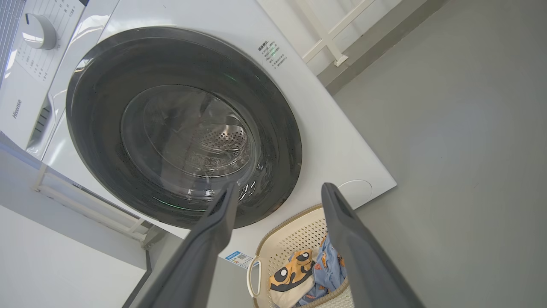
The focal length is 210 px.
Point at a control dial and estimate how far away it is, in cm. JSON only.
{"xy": [38, 31], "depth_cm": 32.3}
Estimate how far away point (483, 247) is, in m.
0.36
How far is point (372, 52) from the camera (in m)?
1.08
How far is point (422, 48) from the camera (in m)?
0.87
